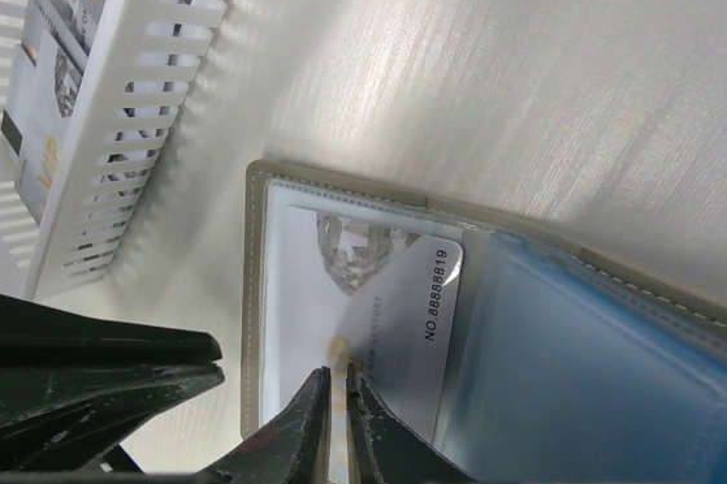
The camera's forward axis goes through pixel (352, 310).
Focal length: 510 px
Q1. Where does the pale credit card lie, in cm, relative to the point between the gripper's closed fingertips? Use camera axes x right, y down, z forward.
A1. 0.6, -2.5, -0.7

